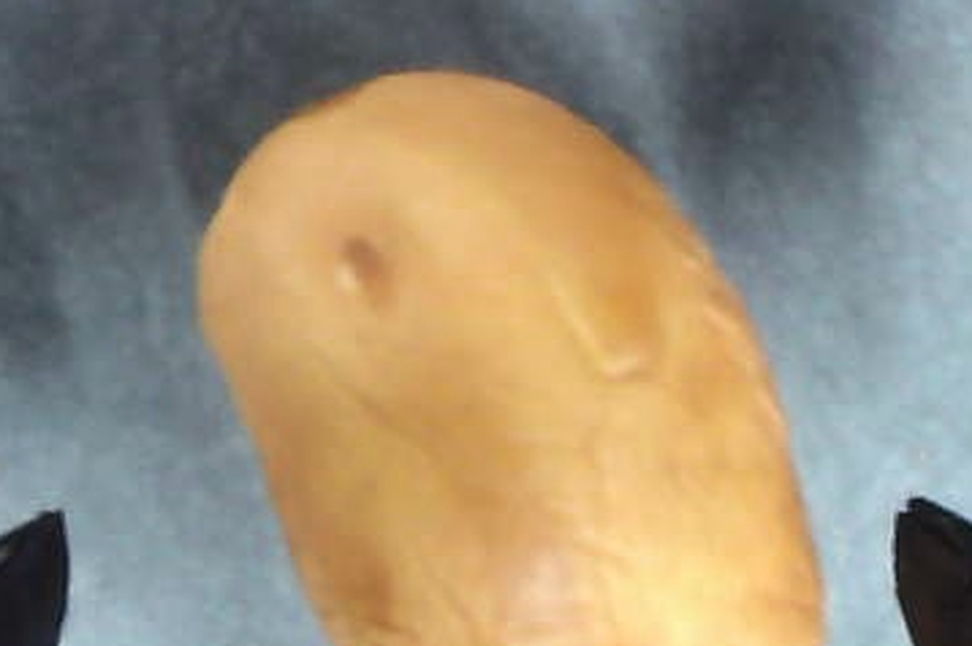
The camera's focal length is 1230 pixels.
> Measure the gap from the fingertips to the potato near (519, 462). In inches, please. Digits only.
0.8
